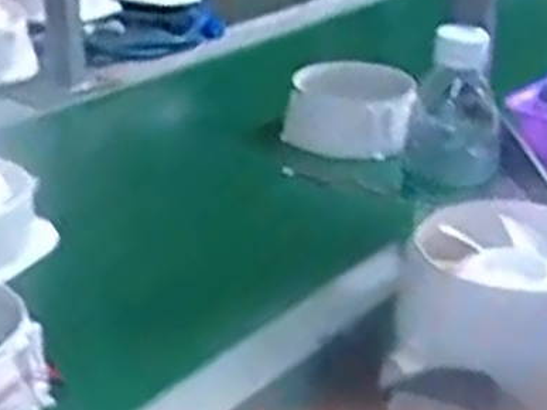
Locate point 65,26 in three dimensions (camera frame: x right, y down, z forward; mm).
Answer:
(-195, -168, 1090)

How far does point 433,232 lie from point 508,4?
1.35 meters

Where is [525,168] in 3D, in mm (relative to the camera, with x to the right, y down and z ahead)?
(163, -24, 718)

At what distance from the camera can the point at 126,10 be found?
1.30 meters

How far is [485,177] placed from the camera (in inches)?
28.41

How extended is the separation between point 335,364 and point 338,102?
1.255 ft

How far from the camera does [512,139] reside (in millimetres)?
716

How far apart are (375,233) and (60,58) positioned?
0.38 m

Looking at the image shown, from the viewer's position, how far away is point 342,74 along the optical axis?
1003 millimetres

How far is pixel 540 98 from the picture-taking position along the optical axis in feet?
2.96

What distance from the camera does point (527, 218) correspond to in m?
0.66

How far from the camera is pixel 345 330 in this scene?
0.66 metres

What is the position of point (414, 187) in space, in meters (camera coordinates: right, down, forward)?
(0.091, -0.011, 0.722)

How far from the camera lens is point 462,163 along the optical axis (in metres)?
0.71

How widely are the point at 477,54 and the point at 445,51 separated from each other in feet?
0.09

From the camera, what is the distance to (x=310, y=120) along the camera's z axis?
1.02 metres

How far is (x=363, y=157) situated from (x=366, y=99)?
0.166 feet
